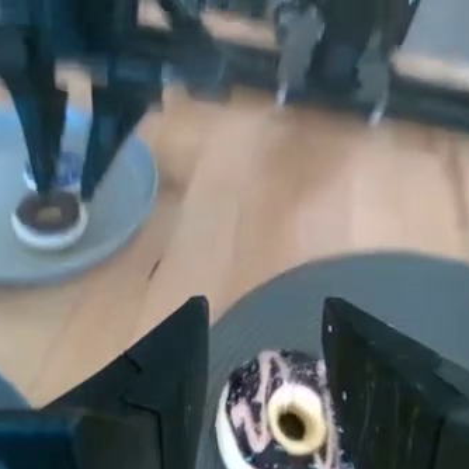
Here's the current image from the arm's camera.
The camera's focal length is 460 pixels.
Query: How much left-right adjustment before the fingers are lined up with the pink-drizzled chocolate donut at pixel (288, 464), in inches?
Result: 0.9 in to the right.
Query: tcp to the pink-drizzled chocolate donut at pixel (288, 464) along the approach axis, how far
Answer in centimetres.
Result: 7.1 cm.
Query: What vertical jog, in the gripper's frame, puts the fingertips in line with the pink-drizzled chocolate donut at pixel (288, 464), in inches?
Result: 4.5 in down.
